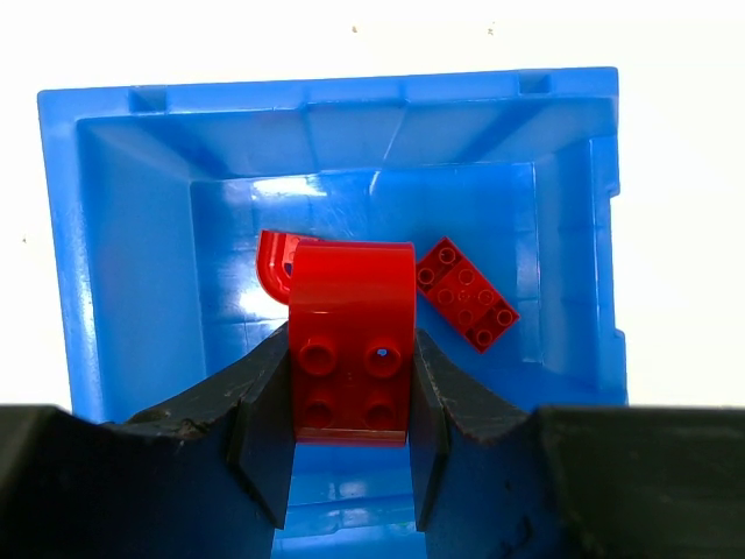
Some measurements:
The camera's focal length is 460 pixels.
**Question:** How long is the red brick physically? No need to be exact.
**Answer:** 0.06 metres

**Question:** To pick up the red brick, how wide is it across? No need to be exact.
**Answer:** 0.03 metres

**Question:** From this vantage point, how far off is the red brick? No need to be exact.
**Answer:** 0.12 metres

